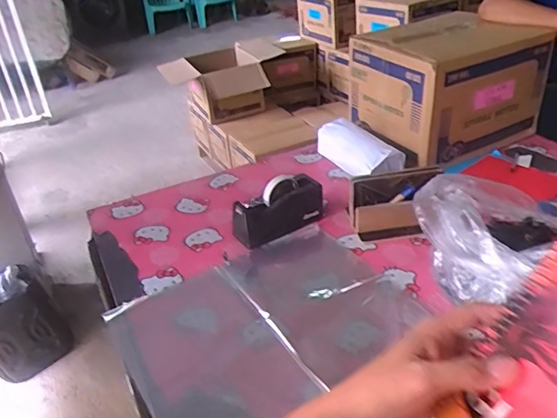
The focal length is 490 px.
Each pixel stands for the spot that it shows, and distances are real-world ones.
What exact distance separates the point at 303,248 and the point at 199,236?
0.788 ft

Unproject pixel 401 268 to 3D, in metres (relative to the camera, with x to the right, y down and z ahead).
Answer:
(0.249, 0.120, 0.992)

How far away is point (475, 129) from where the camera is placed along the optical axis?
132.3 cm

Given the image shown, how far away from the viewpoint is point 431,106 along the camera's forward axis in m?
1.199

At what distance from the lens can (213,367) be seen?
79.8 centimetres

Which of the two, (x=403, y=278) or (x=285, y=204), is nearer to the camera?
(x=403, y=278)

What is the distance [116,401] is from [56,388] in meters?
0.354

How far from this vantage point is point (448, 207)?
0.837 meters

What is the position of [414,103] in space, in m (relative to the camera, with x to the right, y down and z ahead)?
(0.346, -0.267, 1.244)

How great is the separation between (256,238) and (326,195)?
261mm

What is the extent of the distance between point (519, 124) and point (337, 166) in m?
0.541

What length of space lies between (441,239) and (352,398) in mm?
570

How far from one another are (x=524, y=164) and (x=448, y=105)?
286mm

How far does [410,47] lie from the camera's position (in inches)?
52.09

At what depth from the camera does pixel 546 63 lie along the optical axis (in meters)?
1.346

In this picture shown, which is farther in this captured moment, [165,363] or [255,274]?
[255,274]

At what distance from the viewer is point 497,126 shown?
1.360 m

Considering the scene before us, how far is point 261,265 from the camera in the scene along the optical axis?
3.551ft

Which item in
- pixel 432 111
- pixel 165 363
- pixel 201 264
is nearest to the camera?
pixel 165 363

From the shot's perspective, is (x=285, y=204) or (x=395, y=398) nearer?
(x=395, y=398)

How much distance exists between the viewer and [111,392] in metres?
1.808

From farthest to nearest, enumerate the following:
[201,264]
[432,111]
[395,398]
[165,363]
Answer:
[432,111], [201,264], [165,363], [395,398]

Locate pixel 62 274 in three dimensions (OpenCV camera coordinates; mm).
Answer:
(-1138, 347, 2583)
